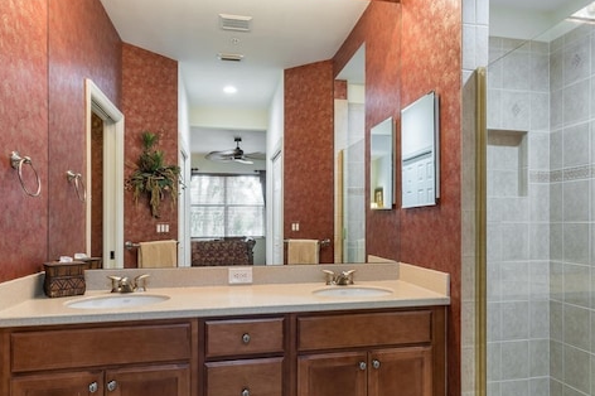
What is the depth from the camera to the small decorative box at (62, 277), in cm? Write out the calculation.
Edges: (43, 281), (86, 281)
Physical size parallel to the image plane: about 19.7 cm
Size in the image = 86 - 43 = 43 px
Focal length: about 430 px
Distance from the camera = focal length * physical size / size in the image = 430 * 19.7 / 43 = 197.0 cm
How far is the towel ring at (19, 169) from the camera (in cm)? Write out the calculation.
Edges: (14, 150), (37, 197)
Physical size parallel to the image plane: about 21.3 cm
Size in the image = sqrt((37 - 14)^2 + (197 - 150)^2) = 52 px
Distance from the camera = focal length * physical size / size in the image = 430 * 21.3 / 52 = 176.1 cm
